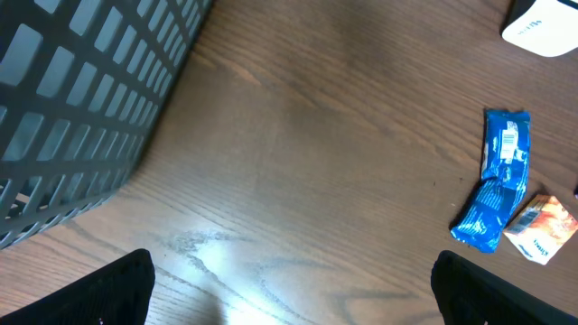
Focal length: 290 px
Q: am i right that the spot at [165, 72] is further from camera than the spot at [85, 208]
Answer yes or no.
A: Yes
